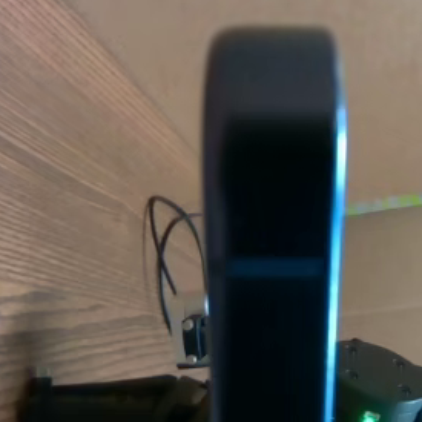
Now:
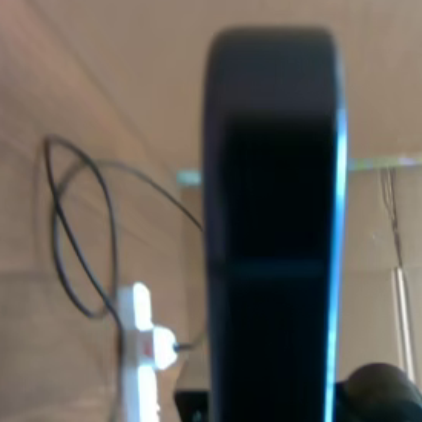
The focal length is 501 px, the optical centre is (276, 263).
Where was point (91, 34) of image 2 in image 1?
[183, 102]
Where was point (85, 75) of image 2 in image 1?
[177, 138]
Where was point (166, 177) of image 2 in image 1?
hidden
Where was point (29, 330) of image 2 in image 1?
[145, 372]
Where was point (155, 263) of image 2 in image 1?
hidden
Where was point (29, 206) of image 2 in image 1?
[140, 259]
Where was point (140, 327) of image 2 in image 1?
hidden
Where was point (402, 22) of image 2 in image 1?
out of view
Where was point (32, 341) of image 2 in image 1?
hidden
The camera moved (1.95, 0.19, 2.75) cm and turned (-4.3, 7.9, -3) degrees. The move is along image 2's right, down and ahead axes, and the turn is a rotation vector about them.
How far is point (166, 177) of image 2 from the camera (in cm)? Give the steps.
Same point in image 1: hidden, so can't triangulate
Depth ≈ 94.4 cm
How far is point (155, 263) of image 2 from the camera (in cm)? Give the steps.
Same point in image 1: hidden, so can't triangulate
Depth ≈ 81.9 cm
